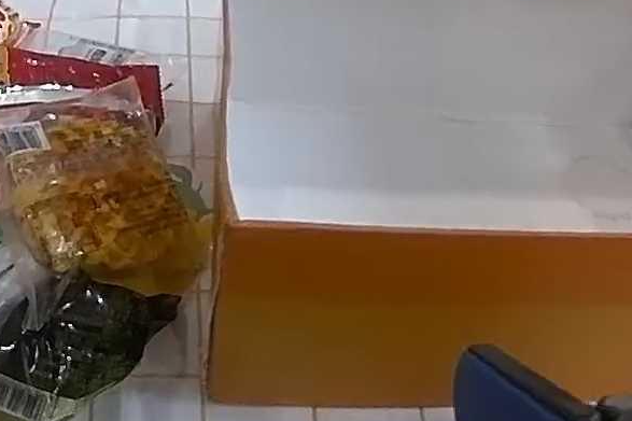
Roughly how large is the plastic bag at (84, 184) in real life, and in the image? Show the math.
Actual size: about 10.1 cm
Edges: (42, 105), (143, 294)
Size in pixels = sqrt((143 - 42)^2 + (294 - 105)^2) = 214 px
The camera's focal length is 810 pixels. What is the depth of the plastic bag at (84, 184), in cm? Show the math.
Depth = focal length * actual size / size in pixels = 810 * 10.1 / 214 = 38.2 cm
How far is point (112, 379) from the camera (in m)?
0.339
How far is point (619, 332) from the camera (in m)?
0.311
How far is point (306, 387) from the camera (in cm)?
33.9
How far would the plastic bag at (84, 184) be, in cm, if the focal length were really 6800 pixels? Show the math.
Depth = focal length * actual size / size in pixels = 6800 * 10.1 / 214 = 320.9 cm
